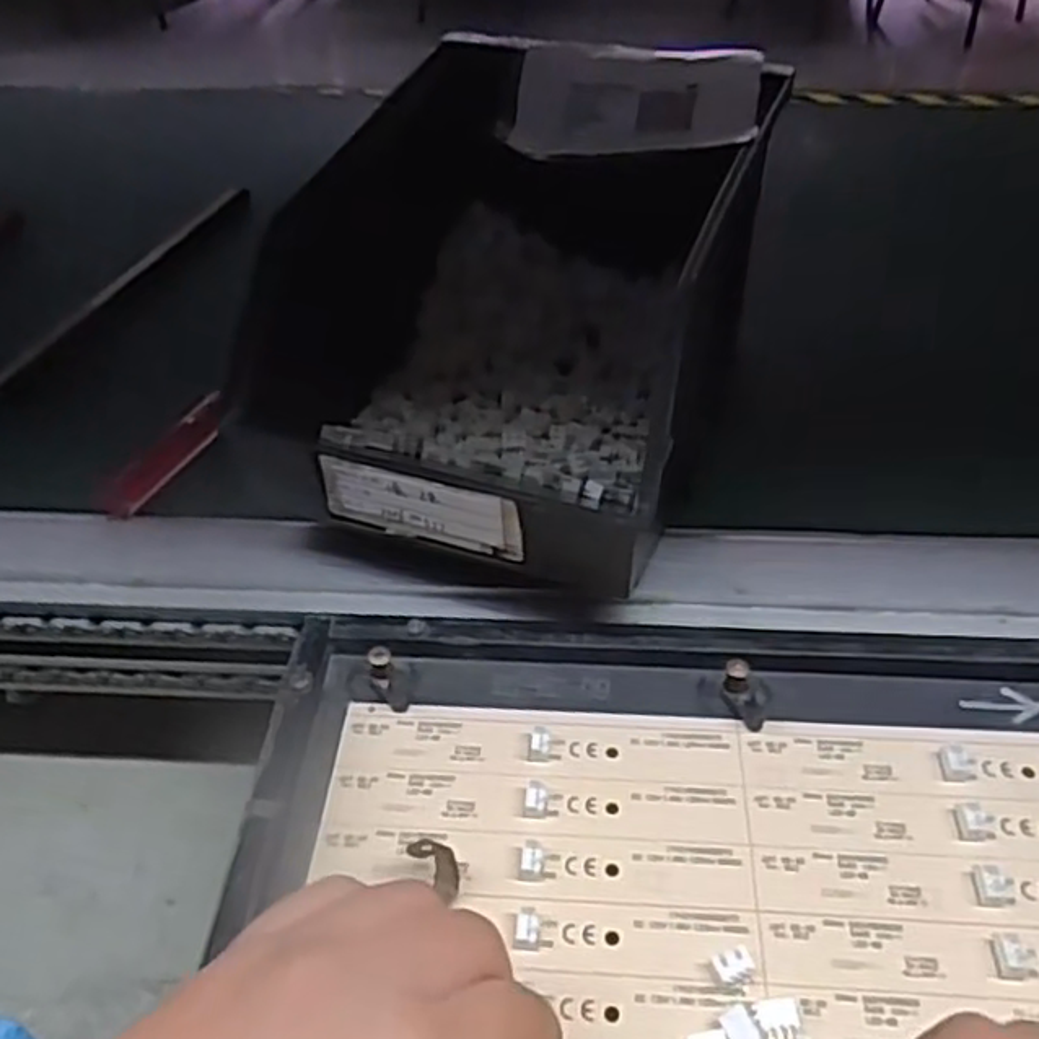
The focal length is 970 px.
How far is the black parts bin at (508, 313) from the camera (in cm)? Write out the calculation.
Opposite edges: (569, 42), (426, 545)
Actual size ≈ 21.1 cm
Apparent size = √((569 − 426)² + (545 − 42)²) = 523 px
Depth = focal length × actual size / apparent size = 970 × 21.1 / 523 = 39.1 cm
